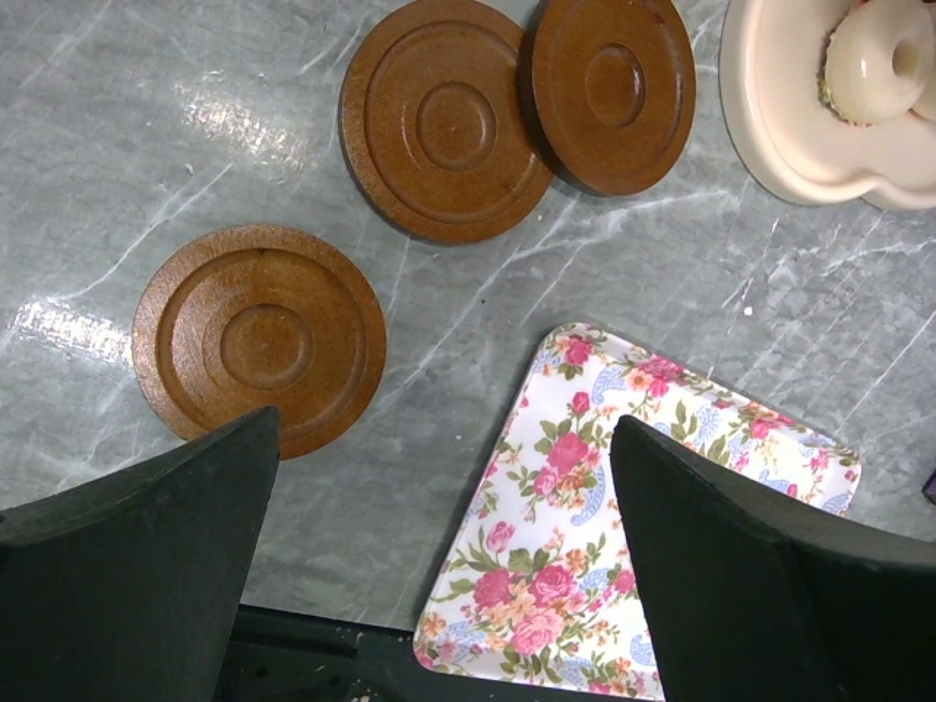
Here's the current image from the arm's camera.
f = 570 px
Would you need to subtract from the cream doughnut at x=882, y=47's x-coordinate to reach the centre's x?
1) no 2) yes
2
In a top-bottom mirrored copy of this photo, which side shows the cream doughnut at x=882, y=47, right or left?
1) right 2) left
1
